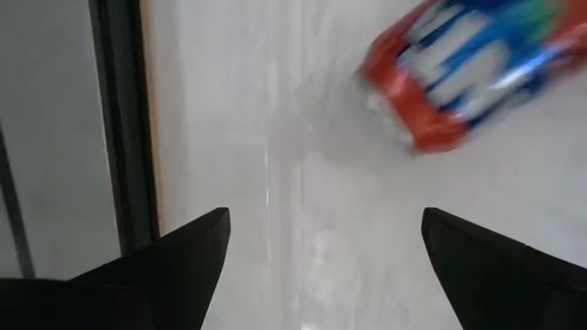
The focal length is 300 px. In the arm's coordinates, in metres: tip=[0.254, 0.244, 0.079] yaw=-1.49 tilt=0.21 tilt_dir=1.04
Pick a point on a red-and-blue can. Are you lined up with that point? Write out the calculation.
Red-and-blue can: at (463, 68)
Where the gripper would land: (335, 168)
Gap right in the picture ≈ 0.051 m
Gap up in the picture ≈ 0.055 m
Picture right, in the arm's axes = (cos(yaw), sin(yaw)) = (cos(-1.49), sin(-1.49)) = (0.081, -0.997)
Picture up, in the arm's axes = (-sin(yaw), cos(yaw)) = (0.997, 0.081)
Move = gap right × picture right + gap up × picture up = 0.051 × (0.081, -0.997) + 0.055 × (0.997, 0.081) = (0.059, -0.046) m
Target = tip + move = (0.254, 0.244) + (0.059, -0.046) = (0.313, 0.198) m
Length of the move = √(0.059² + (-0.046)²) = 0.075 m
Lined up (within 0.02 m)? 0.075 ≥ 0.02, so no
